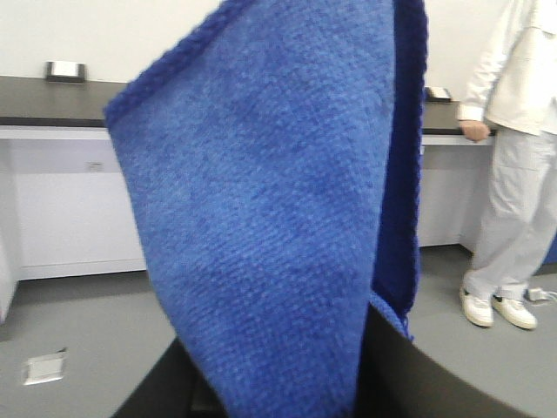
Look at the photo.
[request] Which is nearer to us in this shot, the surface at x=95, y=363 or the surface at x=68, y=22?
[reply] the surface at x=95, y=363
[request] Is the surface at x=81, y=83 nearer to the camera than the surface at x=358, y=325, or the other way round?
[reply] The closer one is the surface at x=358, y=325.
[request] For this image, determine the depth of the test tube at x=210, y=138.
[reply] This image doesn't seem to have a test tube in it.
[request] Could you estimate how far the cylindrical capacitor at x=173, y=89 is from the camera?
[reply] I can't spot any cylindrical capacitor.
